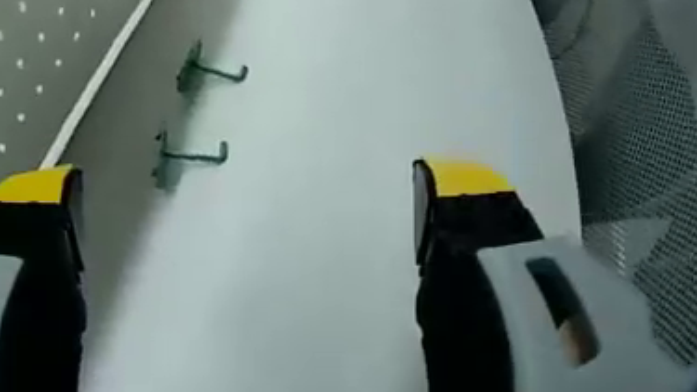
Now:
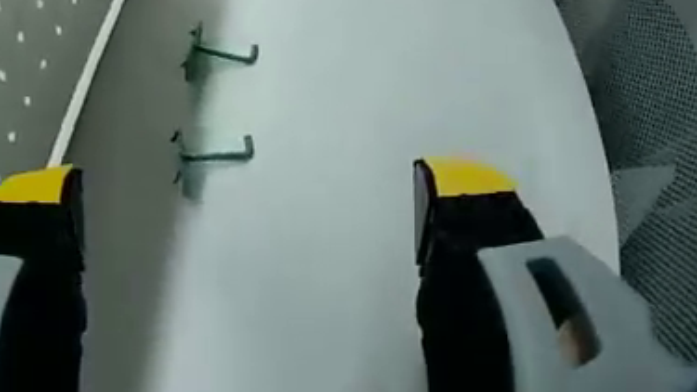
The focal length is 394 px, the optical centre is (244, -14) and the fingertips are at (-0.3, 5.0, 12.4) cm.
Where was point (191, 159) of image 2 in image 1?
[171, 156]
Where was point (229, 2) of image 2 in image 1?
[233, 27]
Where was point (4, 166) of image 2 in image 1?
out of view
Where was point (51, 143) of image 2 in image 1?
[46, 148]
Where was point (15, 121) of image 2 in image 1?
[6, 135]
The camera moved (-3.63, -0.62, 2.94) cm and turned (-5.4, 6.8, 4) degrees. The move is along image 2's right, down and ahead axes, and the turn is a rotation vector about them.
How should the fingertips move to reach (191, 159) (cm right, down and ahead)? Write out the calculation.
In image 1: (171, 156)
Lens distortion: large, but it mostly cancels out here
Without the rotation = (171, 156) rotated by (5.4, -6.8, -4) degrees = (136, 124)
Disparity in x = 136 - 191 = -55 px
Pixels from centre = 136 - 244 = -108 px
Depth = (focal length · move right - pixels from centre · move ahead) / disparity = (394 · (-3.63) - (-108) · 2.94) / (-55) = (-1430.22 - (-317.52)) / (-55) = -1112.7 / (-55) = 20.2 cm
Right of the camera ≈ -3.0 cm
Down from the camera ≈ 9.6 cm
From the fingertips = (right, down, depth) - fingertips = (-3.0, 9.6, 20.2) - (-0.3, 5.0, 12.4) = (-2.7, 4.6, 7.8) cm
Between the fingers? no
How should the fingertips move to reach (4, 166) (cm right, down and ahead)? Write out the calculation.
In image 1: out of view, so can't triangulate
Depth ≈ 16.8 cm
Right of the camera ≈ -13.0 cm
Down from the camera ≈ 9.8 cm
From the fingertips = (right, down, depth) - fingertips = (-13.0, 9.8, 16.8) - (-0.3, 5.0, 12.4) = (-12.7, 4.8, 4.4) cm
Between the fingers? no
